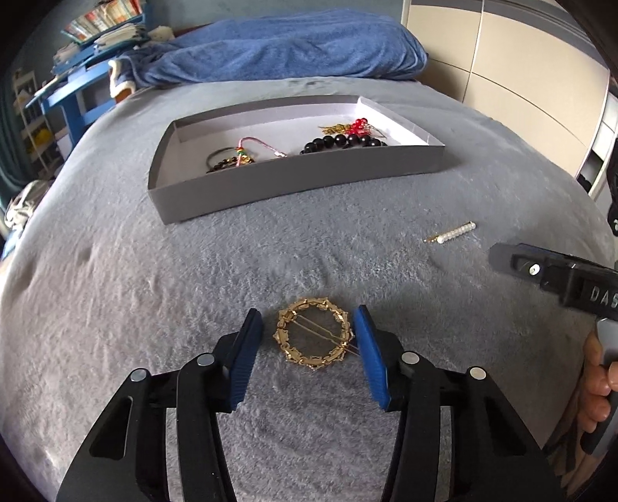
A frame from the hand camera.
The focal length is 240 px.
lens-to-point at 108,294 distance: 12.2 cm
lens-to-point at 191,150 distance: 24.8 cm
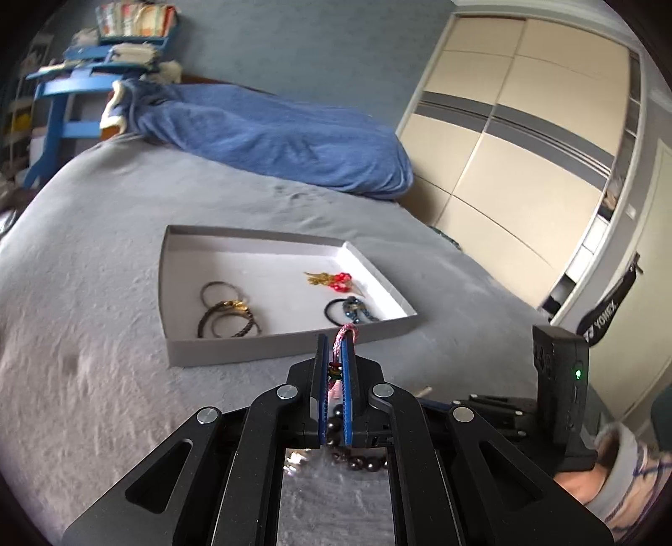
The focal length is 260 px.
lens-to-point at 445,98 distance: 153.4 cm
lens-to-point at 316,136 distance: 100.7 cm
